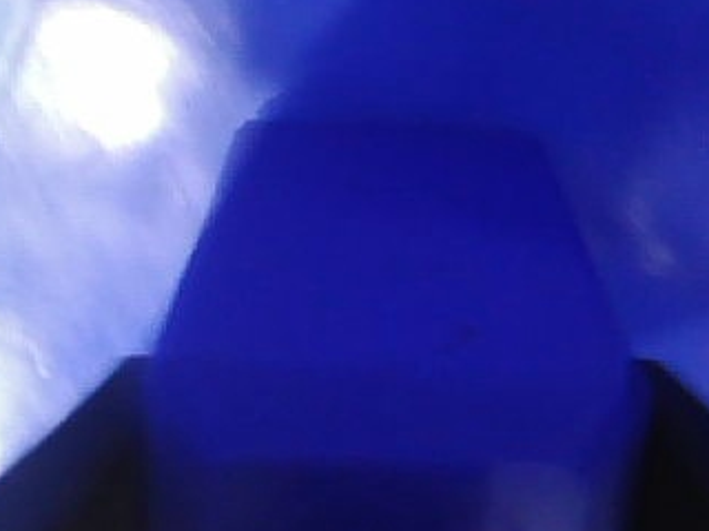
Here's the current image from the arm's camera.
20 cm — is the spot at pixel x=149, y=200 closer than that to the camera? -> yep
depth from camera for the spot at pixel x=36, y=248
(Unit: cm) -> 16.6
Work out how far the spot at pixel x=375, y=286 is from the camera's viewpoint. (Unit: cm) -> 9.5
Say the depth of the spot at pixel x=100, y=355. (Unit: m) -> 0.163
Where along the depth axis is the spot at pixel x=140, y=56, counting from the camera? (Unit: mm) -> 150
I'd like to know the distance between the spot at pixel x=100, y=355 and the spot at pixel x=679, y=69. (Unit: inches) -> 3.6
